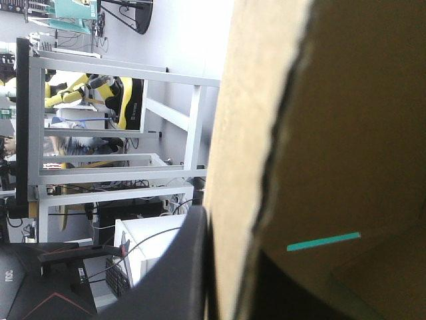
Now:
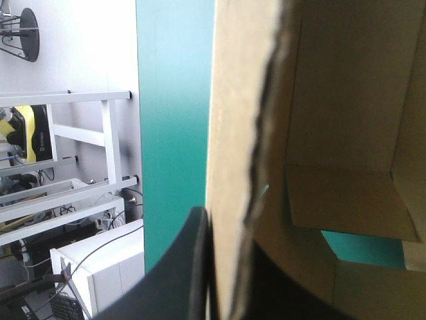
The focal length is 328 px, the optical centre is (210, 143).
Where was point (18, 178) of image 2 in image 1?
[108, 139]
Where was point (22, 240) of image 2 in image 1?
[95, 203]
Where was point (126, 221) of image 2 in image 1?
hidden
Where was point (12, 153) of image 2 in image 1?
[108, 114]
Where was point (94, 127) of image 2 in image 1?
[182, 109]
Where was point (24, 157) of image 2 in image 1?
[116, 122]
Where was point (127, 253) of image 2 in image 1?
hidden
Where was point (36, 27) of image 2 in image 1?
[151, 1]
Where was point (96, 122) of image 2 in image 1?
[185, 105]
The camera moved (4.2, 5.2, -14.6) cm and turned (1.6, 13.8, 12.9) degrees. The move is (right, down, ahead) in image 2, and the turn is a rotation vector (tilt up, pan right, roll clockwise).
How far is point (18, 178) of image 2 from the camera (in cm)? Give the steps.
In image 1: (108, 139)
Lens distortion: small
Corrected for the turn = (108, 139) rotated by (-1.6, -13.8, -12.9) degrees = (16, 183)
Disparity in y = 183 - 178 = 5 px, too small to triangulate
Depth by eye ~ 333.0 cm
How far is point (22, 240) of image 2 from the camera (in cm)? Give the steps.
In image 1: (95, 203)
Lens distortion: small
Corrected for the turn = (95, 203) rotated by (-1.6, -13.8, -12.9) degrees = (16, 257)
Disparity in y = 257 - 240 = 17 px
Pixels from centre = 257 - 143 = 114 px
Depth = (focal length * move down - pixels from centre * move ahead) / disparity = (328 * 5.2 - 114 * (-14.6)) / 17 = (1705.6 - (-1664.4)) / 17 = 3370 / 17 = 198.2 cm
